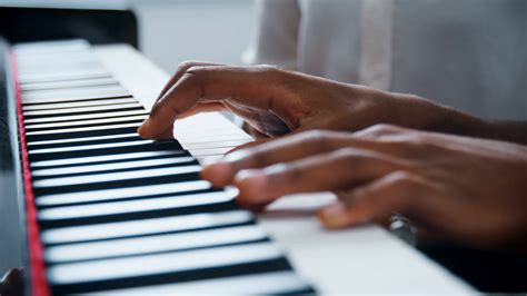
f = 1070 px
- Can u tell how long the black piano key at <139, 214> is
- 89 millimetres
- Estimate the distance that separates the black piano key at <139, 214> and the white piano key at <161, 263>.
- 54 millimetres
